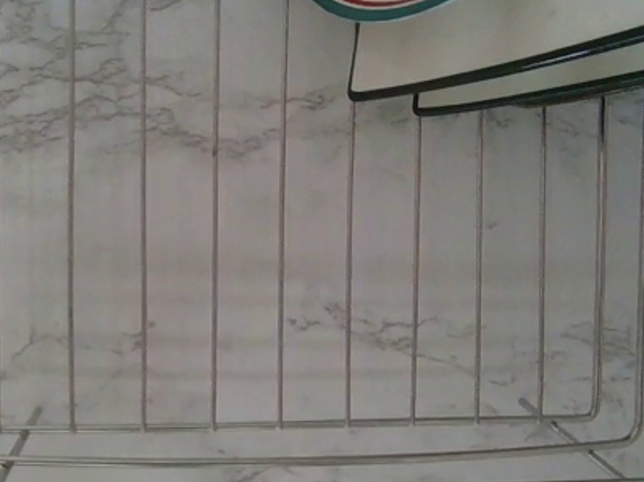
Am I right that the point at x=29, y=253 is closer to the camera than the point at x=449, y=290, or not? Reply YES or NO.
YES

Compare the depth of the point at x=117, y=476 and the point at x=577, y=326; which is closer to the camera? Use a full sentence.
Weighing the point at x=117, y=476 against the point at x=577, y=326 for camera distance, the nearer is the point at x=117, y=476.

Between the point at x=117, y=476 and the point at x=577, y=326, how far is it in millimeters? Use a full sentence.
In the real scene, the point at x=577, y=326 and the point at x=117, y=476 are separated by 237 mm, point to point.

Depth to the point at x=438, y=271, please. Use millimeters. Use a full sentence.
From the viewpoint of this photo, the point at x=438, y=271 is 317 mm away.

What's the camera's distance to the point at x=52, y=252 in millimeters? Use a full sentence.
In this image, the depth of the point at x=52, y=252 is roughly 278 mm.

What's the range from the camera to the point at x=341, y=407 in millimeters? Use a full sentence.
From the lens, the point at x=341, y=407 is about 306 mm away.

